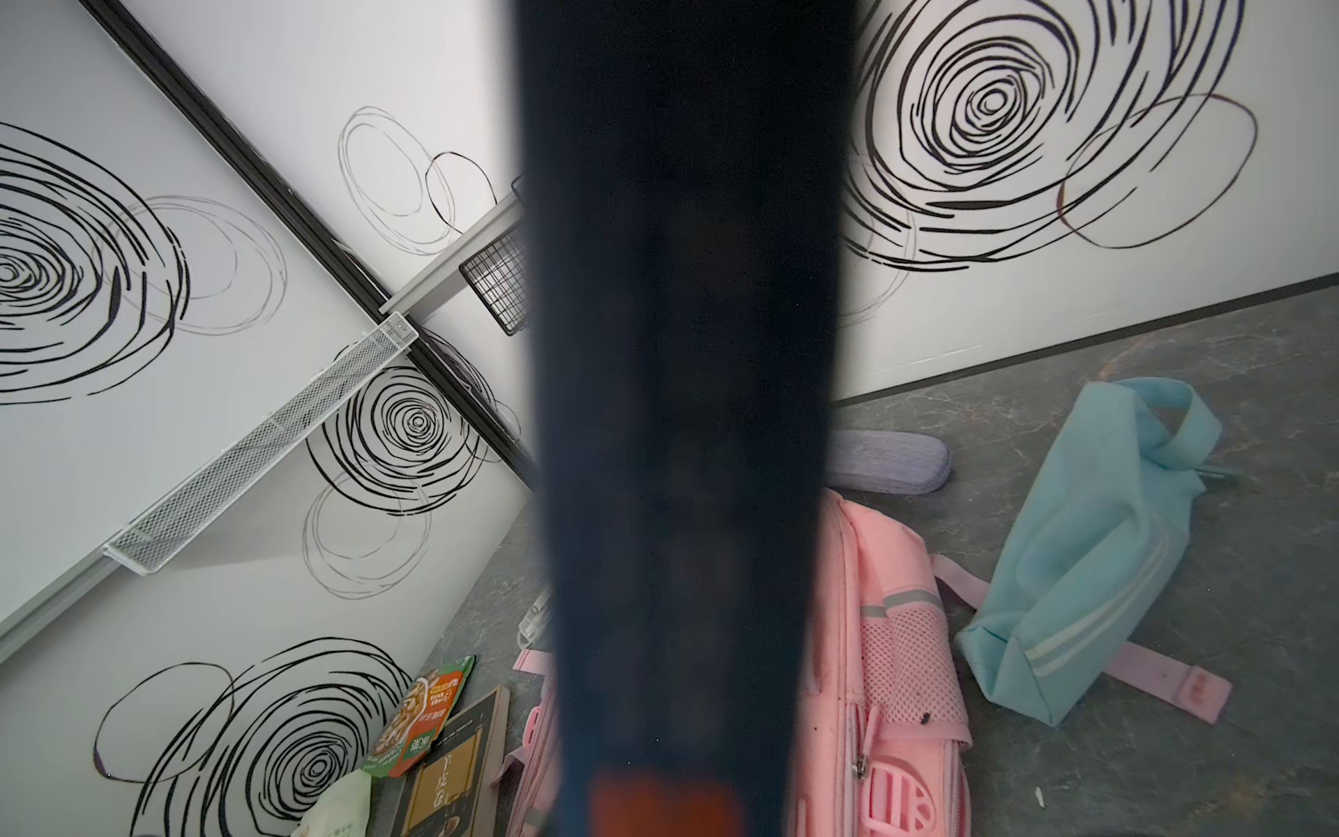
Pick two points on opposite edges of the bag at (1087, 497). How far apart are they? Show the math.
Actual size ≈ 18.4 cm
Edge pixels: (1083, 389), (1094, 679)
Apparent size = √((1094 − 1083)² + (679 − 389)²) = 290 px
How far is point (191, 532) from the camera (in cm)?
57.1
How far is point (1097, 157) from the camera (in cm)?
41.6
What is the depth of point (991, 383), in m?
0.502
